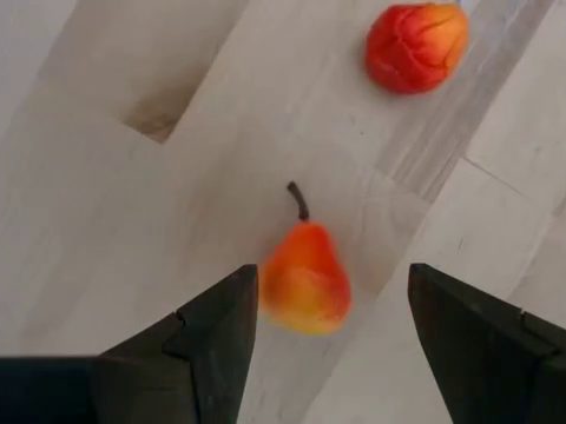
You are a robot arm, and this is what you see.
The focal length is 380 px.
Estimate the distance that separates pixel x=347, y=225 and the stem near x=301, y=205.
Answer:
approx. 1.8 centimetres
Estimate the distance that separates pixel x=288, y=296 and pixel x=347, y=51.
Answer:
approx. 8.6 centimetres
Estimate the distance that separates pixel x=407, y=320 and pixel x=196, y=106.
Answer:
approx. 10.9 centimetres
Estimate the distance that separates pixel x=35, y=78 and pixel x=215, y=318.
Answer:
approx. 10.9 centimetres
